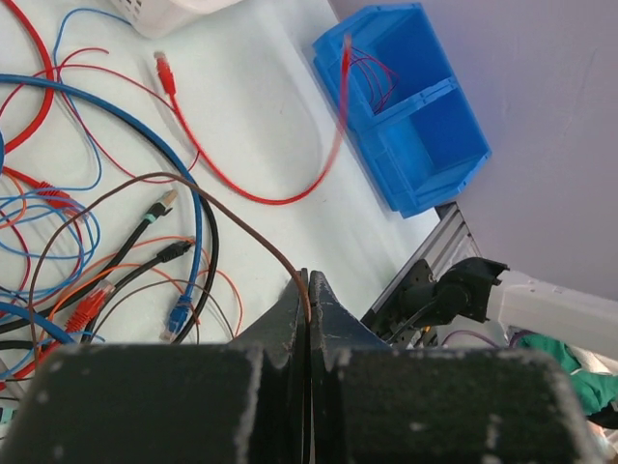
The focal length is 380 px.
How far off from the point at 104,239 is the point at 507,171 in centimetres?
68.3

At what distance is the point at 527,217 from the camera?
72.8 centimetres

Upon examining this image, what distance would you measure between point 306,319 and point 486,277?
42.8 centimetres

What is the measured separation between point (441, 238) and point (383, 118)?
0.929ft

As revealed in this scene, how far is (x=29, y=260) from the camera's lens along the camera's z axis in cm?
28.6

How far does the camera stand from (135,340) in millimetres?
324

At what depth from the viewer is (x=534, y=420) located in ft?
0.10

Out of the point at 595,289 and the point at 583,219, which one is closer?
the point at 583,219

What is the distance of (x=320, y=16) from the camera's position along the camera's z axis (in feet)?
2.10

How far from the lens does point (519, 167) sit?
2.281 feet

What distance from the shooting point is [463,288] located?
47.8cm

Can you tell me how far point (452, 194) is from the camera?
0.57 metres

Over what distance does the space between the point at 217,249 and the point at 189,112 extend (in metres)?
0.16

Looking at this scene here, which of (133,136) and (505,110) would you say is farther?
(505,110)

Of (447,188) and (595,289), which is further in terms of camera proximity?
(595,289)

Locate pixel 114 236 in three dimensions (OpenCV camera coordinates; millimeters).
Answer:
(-176, 1, 334)

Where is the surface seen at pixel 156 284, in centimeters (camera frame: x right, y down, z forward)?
(-14.4, 4.6, 34.8)

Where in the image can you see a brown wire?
(209, 198)
